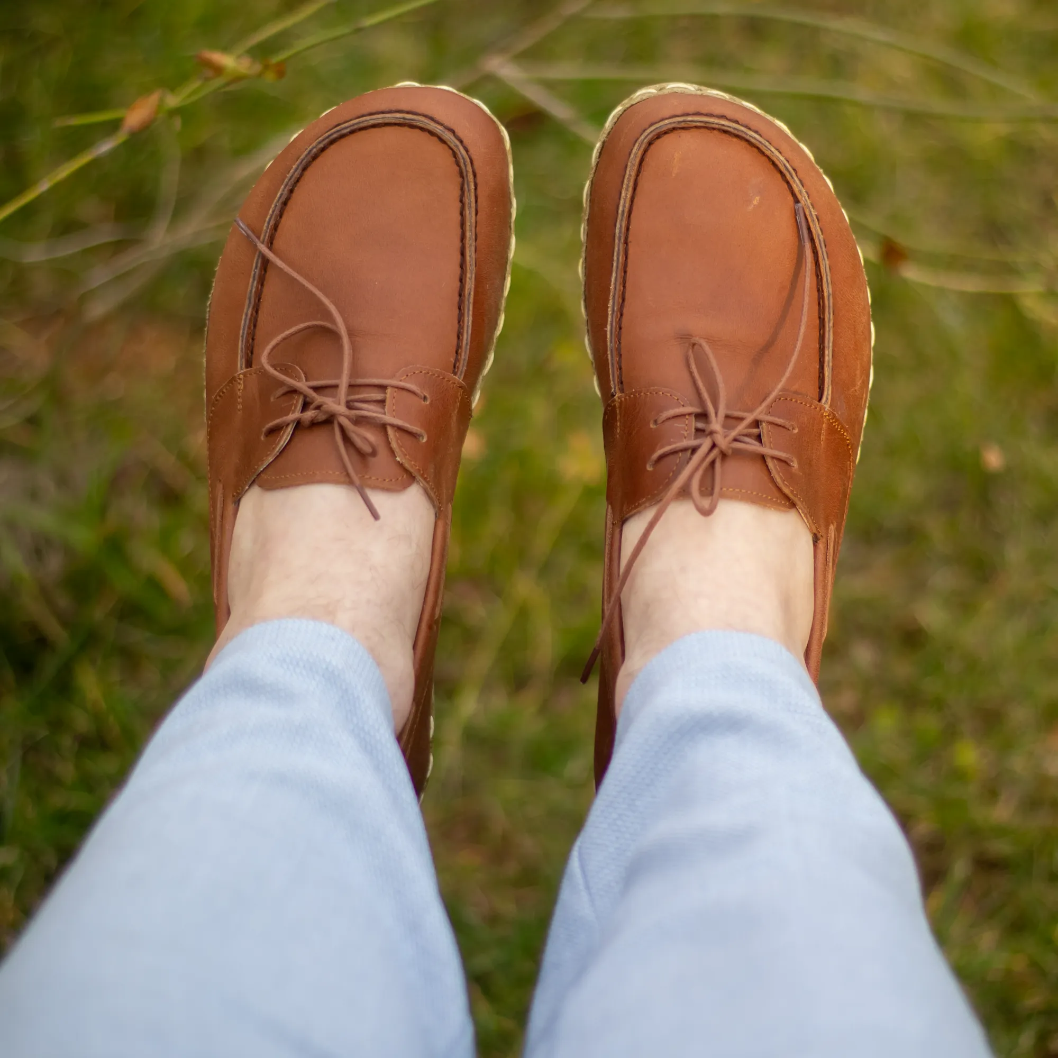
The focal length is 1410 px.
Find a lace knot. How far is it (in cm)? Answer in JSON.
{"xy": [340, 401], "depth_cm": 46.1}
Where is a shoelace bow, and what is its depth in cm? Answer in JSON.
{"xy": [712, 443], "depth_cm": 46.1}
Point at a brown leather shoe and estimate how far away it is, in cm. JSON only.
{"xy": [364, 322], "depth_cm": 47.9}
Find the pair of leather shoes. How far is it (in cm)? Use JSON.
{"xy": [428, 322], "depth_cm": 48.5}
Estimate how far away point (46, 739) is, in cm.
50.3
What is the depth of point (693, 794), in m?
0.36
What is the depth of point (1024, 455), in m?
0.55
